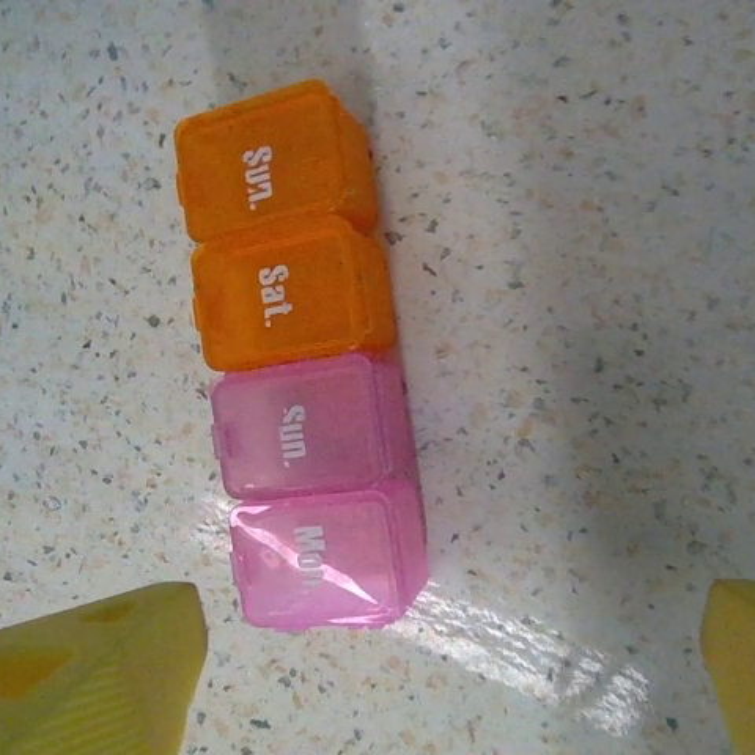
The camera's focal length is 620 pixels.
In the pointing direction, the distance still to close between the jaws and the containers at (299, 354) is 5 cm.
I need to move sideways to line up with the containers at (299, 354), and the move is 3 cm left.
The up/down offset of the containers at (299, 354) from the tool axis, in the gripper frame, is 2 cm up.
